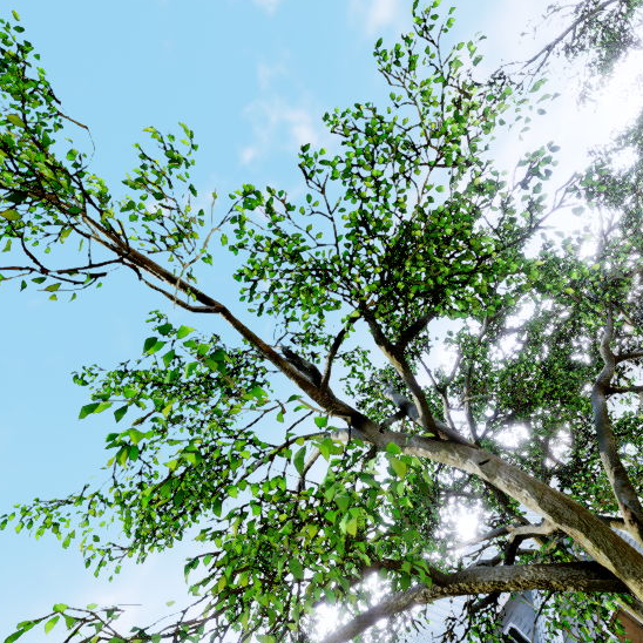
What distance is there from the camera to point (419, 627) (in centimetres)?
2560

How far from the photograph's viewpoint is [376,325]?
637cm

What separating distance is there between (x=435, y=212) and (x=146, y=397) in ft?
20.1

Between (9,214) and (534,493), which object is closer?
(9,214)

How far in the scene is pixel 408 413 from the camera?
7.35m

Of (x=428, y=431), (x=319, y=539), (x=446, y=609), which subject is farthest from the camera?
(x=446, y=609)

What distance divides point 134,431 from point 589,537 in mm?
5213

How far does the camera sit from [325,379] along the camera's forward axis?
712cm

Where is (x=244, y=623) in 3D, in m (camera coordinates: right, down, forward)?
(-0.52, 2.03, 2.63)

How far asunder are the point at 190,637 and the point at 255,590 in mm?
568

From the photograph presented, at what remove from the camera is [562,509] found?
15.9ft

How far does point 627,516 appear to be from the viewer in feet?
16.6

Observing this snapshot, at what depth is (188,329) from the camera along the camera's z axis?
7.50 ft

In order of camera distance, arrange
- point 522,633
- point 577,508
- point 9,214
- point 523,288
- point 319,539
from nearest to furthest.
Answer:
point 9,214
point 319,539
point 577,508
point 523,288
point 522,633

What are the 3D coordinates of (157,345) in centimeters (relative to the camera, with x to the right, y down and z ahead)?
(-96, 14, 219)

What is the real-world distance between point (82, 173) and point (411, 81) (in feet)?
17.4

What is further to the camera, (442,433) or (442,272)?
(442,433)

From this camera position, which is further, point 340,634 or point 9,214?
point 340,634

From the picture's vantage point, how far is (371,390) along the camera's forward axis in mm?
15979

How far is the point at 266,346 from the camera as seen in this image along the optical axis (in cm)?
712

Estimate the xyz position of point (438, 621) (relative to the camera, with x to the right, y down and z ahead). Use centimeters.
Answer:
(730, 1873, 2487)

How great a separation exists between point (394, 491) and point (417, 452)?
3.91m

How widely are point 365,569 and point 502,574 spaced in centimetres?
202
